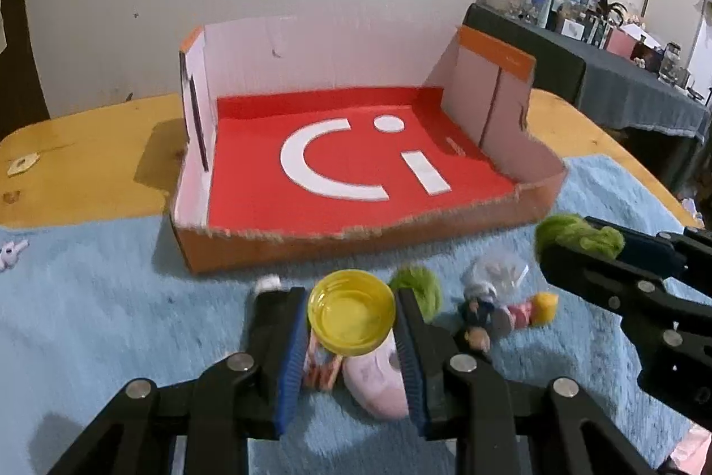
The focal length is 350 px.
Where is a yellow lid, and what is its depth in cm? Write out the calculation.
Pixel: (352, 313)
Edge pixels: (346, 269), (357, 356)
Apparent size = sqrt((357 - 346)^2 + (356 - 269)^2) = 88 px
True size: about 3.1 cm
Distance = focal length * true size / apparent size = 350 * 3.1 / 88 = 12.3 cm
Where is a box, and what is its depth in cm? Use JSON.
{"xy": [351, 168], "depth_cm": 29.3}
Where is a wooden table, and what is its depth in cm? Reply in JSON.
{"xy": [67, 157], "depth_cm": 29.6}
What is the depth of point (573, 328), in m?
0.186
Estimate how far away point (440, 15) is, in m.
1.213
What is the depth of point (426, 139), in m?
0.339
